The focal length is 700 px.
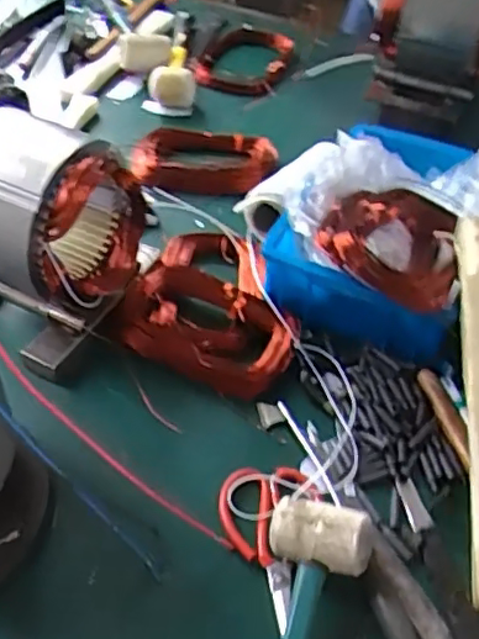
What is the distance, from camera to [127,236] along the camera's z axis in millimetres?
710

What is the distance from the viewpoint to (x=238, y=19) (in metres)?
1.25

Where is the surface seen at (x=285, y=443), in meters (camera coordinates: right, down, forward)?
(0.043, 0.115, 0.637)

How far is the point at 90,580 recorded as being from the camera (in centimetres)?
53.1

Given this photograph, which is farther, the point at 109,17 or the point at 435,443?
the point at 109,17

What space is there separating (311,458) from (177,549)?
0.488 feet

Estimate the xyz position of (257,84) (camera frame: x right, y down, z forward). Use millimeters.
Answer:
(25, -340, 1046)

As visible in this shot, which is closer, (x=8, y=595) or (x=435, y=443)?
(x=8, y=595)

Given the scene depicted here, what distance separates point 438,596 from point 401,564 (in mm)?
36

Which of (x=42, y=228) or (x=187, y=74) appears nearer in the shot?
(x=42, y=228)

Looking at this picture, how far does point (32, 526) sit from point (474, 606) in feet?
1.14

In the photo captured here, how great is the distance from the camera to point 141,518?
548 mm

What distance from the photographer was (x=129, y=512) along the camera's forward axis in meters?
0.55

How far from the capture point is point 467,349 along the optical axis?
604mm

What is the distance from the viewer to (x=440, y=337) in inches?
26.50

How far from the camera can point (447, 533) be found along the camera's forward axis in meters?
0.57

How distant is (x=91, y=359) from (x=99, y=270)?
93 millimetres

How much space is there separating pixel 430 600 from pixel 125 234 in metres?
0.44

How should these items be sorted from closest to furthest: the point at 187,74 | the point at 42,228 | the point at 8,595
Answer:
1. the point at 8,595
2. the point at 42,228
3. the point at 187,74

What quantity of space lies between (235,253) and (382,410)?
0.26 m

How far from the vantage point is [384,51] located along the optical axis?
3.531ft

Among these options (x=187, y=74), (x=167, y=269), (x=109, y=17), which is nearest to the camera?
(x=167, y=269)

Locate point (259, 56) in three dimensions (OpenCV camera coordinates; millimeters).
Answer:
(32, -434, 1197)
